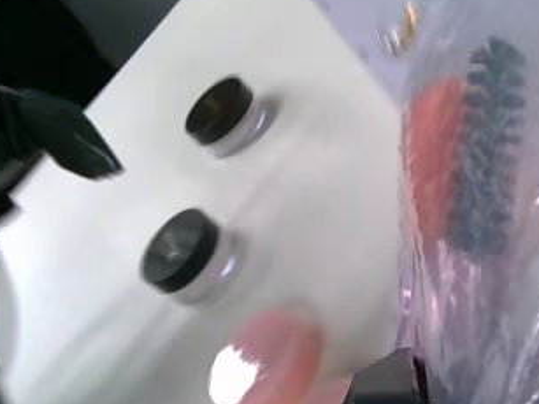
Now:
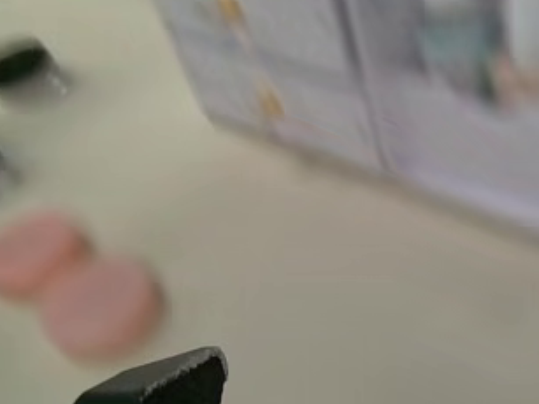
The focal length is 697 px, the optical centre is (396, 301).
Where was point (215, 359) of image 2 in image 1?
on the gripper
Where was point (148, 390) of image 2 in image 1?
on the gripper
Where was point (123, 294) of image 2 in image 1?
out of view
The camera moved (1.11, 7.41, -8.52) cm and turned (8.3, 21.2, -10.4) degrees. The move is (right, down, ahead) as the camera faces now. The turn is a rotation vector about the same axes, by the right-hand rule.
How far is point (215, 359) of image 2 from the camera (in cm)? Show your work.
Match in image 1: it moves with the camera, so can't triangulate
Depth by eye ≈ 10.1 cm
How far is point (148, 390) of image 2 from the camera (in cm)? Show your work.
Match in image 1: it moves with the camera, so can't triangulate
Depth by eye ≈ 7.5 cm
